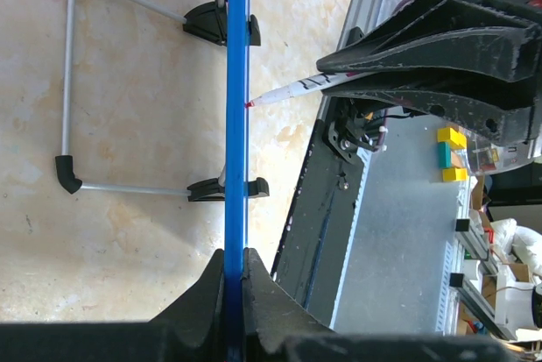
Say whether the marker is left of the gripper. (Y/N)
N.
